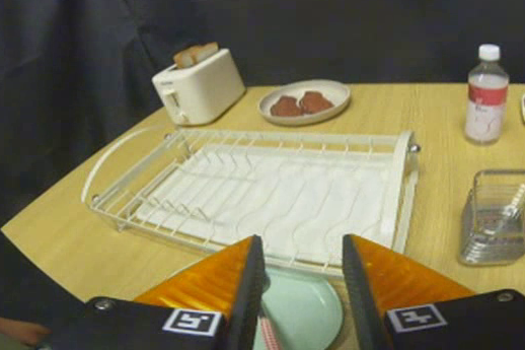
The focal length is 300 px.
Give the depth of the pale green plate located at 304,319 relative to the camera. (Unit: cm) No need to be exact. Looking through the camera, the pale green plate located at 304,319 is about 24cm away.
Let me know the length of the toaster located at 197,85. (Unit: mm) The actual length of the toaster located at 197,85 is close to 200mm.
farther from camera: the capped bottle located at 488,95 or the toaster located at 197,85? Of the two, the capped bottle located at 488,95 and the toaster located at 197,85, the farther is the toaster.
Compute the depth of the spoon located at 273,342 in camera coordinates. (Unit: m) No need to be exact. From where the picture was taken, the spoon located at 273,342 is about 0.23m away.
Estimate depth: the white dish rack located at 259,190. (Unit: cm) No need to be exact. The distance from the camera to the white dish rack located at 259,190 is 45cm.
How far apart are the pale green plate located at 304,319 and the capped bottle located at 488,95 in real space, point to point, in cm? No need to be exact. The pale green plate located at 304,319 and the capped bottle located at 488,95 are 39cm apart.
